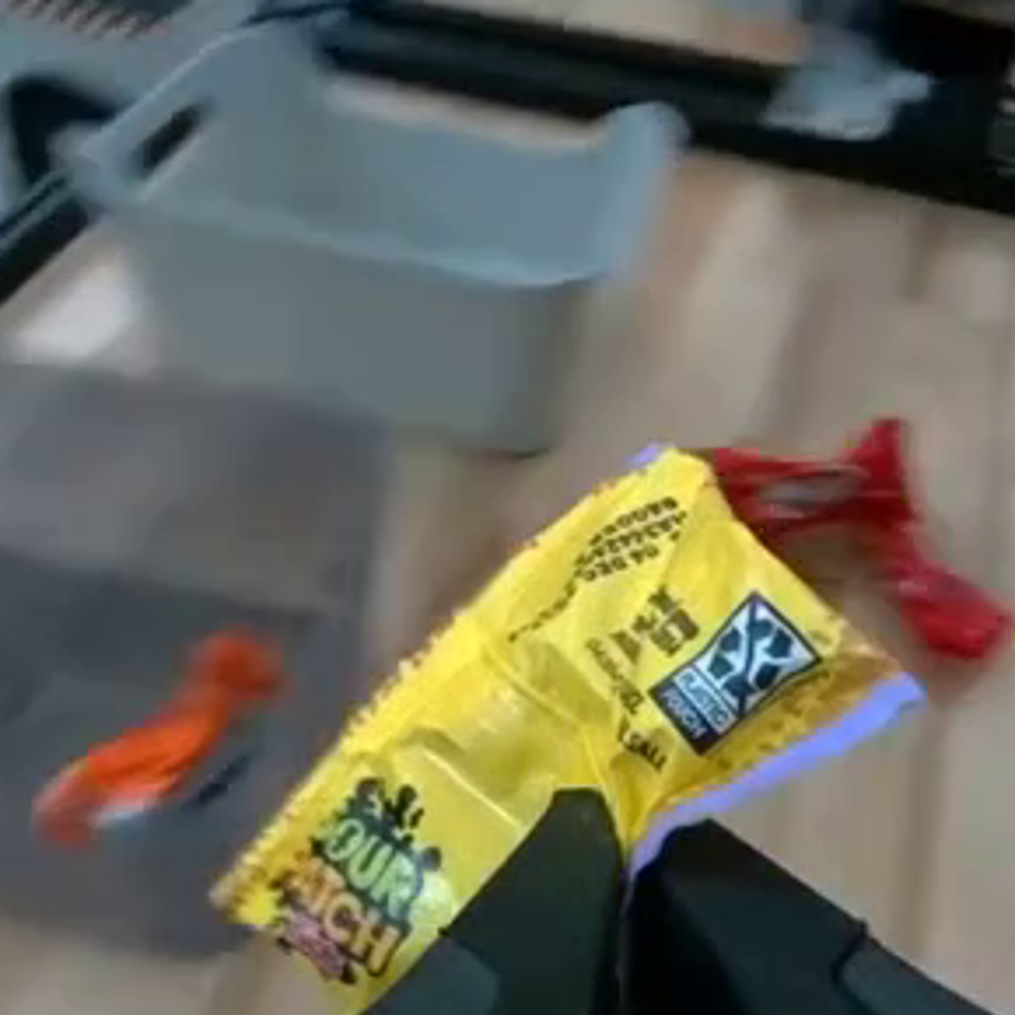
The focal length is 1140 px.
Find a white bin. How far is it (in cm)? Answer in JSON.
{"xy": [379, 257], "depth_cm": 36.8}
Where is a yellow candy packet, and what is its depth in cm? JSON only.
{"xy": [642, 670], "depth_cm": 11.3}
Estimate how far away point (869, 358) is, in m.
0.478
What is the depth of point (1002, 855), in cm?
32.8
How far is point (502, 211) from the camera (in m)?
0.484
